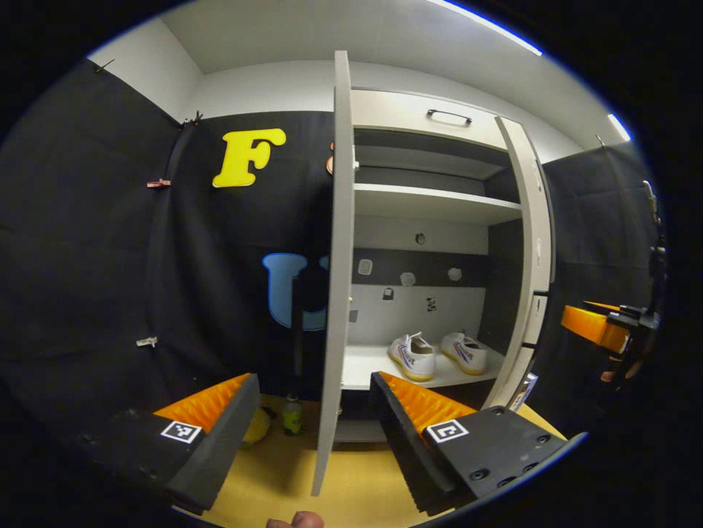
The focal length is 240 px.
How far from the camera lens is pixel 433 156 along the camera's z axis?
54.9 cm

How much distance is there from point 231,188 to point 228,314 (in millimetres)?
558

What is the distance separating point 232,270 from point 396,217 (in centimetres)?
61.5

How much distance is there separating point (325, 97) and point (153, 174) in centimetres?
85.2

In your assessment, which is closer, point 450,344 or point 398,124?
point 398,124

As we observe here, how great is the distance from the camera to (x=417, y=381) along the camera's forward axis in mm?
443

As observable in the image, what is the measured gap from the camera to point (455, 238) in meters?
0.708

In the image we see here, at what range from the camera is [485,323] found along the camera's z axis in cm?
66.7

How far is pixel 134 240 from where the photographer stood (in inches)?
22.42

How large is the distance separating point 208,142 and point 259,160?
0.296 meters

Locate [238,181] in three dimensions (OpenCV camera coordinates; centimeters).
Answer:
(-42.2, -36.5, 77.2)

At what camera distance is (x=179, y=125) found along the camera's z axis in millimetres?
691

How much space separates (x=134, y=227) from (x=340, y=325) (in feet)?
2.907

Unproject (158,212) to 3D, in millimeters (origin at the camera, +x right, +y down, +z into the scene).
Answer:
(-739, -238, 664)

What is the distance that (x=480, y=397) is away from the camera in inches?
21.24

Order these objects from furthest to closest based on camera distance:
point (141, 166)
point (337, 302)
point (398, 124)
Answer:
point (141, 166) → point (398, 124) → point (337, 302)

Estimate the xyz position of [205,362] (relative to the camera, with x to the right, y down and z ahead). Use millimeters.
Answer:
(-581, 466, 743)

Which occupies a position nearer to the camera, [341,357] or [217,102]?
[341,357]

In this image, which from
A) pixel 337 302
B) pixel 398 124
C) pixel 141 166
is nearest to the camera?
pixel 337 302

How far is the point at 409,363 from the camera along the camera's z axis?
0.474 m

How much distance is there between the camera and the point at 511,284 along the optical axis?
554mm

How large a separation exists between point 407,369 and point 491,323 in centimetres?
36.3

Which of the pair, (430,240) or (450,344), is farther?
(430,240)
